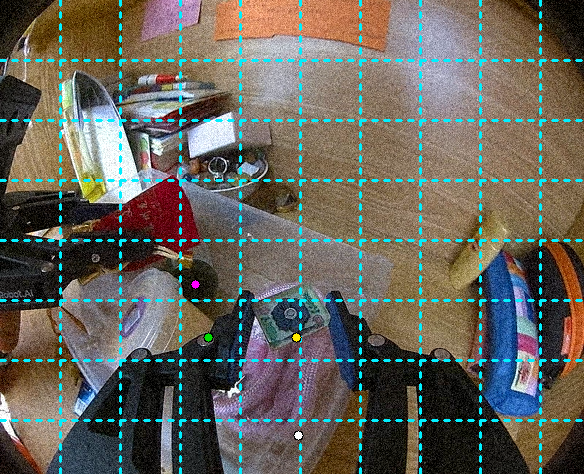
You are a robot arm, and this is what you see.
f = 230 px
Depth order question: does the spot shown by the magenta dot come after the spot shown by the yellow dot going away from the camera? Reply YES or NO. YES
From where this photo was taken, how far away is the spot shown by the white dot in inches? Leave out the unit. 3.4
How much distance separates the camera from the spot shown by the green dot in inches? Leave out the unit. 3.0
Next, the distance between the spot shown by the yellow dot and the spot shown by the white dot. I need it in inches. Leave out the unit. 2.3
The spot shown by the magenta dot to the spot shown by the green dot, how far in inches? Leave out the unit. 3.2
